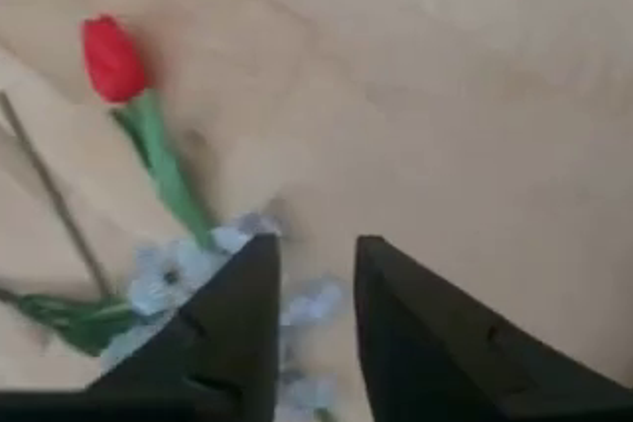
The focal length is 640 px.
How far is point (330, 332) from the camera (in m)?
0.314
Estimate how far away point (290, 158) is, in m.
0.311
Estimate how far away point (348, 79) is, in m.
0.292
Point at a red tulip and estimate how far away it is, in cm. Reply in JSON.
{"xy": [111, 56], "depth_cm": 31.6}
